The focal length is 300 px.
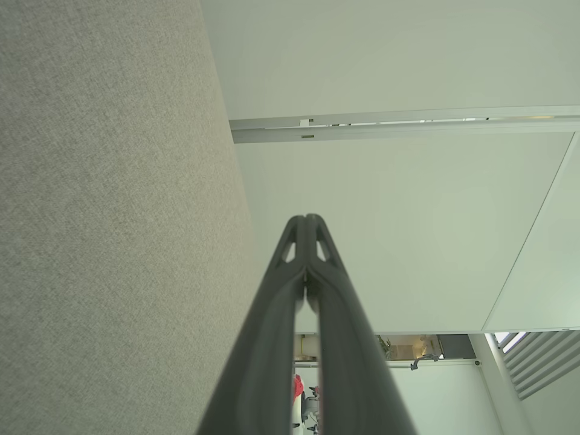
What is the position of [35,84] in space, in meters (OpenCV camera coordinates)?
(-0.133, -0.069, 0.147)

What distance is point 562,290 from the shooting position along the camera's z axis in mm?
1084

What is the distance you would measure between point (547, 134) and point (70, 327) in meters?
1.032

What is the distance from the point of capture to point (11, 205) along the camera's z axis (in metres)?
0.141

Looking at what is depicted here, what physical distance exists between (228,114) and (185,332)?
617 mm

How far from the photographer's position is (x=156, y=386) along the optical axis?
0.879 feet

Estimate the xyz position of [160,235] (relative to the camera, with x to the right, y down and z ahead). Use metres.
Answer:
(-0.114, 0.015, 0.263)

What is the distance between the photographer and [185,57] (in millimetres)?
310

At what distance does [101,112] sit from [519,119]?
86.5 cm

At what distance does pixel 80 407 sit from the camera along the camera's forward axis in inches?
7.56

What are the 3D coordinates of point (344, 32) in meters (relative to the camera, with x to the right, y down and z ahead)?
(0.122, -0.415, 0.638)

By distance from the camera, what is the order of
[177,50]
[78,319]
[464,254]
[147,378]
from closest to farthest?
[78,319] < [147,378] < [177,50] < [464,254]

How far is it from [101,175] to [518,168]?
39.04 inches

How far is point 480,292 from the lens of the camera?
1.155m

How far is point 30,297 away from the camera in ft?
0.507

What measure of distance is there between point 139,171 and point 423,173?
80.7 centimetres

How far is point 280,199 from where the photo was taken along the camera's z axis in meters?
0.956

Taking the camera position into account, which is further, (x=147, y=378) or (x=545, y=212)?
(x=545, y=212)

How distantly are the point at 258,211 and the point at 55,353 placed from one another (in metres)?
0.827

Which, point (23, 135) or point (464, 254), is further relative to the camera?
point (464, 254)

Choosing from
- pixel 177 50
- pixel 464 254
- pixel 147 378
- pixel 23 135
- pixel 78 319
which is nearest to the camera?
pixel 23 135

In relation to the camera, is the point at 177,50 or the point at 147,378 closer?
the point at 147,378

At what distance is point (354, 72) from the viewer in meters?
0.692
